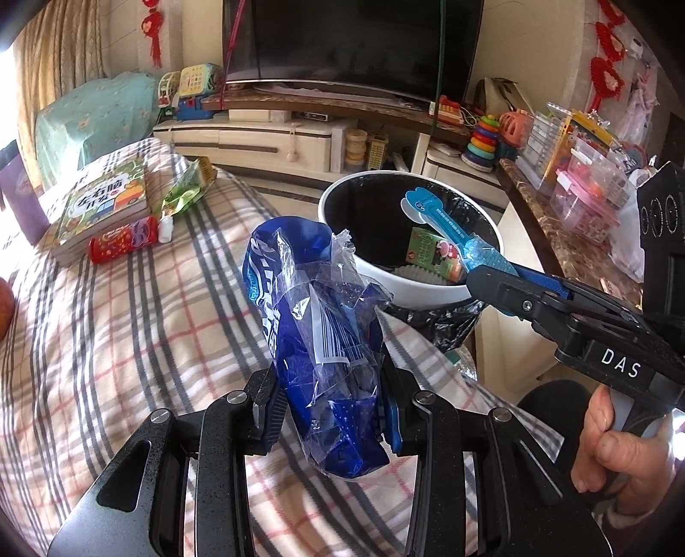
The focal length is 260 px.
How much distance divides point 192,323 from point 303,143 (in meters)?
1.07

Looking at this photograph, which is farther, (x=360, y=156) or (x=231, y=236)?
(x=360, y=156)

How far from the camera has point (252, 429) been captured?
68 millimetres

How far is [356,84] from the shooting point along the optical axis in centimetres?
95.1

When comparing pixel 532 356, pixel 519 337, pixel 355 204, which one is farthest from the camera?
pixel 519 337

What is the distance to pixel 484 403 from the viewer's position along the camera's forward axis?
16.4 centimetres

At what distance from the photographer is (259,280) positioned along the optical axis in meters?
0.10

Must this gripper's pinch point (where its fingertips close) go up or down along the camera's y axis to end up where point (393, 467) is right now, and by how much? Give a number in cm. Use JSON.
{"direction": "down", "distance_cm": 8.2}

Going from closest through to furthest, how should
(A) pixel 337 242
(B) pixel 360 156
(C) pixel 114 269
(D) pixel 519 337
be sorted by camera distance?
(A) pixel 337 242 < (C) pixel 114 269 < (D) pixel 519 337 < (B) pixel 360 156

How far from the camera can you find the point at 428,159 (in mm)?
933

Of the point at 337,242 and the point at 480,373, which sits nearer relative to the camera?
the point at 337,242

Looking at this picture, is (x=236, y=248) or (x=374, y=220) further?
(x=374, y=220)

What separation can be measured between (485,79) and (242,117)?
1.19 m

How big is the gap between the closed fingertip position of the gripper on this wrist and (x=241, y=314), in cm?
9.6

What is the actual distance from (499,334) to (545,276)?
61.9 cm

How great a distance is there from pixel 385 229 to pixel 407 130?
1.05 metres

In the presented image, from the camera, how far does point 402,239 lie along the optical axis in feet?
1.19

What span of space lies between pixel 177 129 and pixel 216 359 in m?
1.55

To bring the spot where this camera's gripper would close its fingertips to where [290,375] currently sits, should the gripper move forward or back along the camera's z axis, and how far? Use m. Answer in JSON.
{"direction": "back", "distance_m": 0.049}

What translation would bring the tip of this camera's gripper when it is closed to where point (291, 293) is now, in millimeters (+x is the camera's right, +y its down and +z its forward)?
(-12, -31, -44)

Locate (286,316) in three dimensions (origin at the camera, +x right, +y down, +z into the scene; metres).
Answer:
(-0.014, 0.011, 0.086)

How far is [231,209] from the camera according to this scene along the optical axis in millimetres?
273

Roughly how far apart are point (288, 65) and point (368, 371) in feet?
4.64

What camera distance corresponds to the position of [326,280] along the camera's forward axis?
0.09 m

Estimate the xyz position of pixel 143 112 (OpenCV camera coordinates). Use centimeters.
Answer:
(-114.5, -103.9, 106.5)

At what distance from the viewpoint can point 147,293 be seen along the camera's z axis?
0.20m

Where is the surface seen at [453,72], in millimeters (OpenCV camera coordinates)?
(511, -861, 743)
